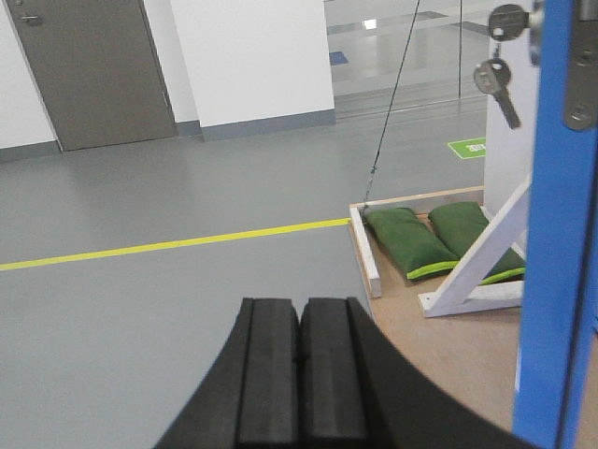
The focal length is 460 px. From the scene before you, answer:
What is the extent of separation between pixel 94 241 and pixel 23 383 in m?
0.875

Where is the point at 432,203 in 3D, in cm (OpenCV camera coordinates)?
(54.9, -2.3, 190.0)

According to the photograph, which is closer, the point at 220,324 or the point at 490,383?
the point at 490,383

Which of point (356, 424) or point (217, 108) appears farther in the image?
point (217, 108)

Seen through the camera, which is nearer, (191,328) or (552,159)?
(552,159)

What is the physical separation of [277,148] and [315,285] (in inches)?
59.60

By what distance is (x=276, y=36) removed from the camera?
301.1cm

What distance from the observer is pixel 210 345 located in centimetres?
143.9

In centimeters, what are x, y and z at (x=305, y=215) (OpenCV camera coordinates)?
(3.0, 3.0, 211.1)

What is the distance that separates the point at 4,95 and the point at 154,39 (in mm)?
1221

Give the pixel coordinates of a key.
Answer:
(495, 86)

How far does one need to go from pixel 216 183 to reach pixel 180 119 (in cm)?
113.3

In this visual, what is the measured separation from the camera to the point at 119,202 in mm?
2571

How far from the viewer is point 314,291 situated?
1.603 m

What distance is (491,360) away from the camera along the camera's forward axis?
1205mm

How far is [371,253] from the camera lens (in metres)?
1.583

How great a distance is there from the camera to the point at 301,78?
123.37 inches

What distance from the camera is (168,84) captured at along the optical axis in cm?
338.2
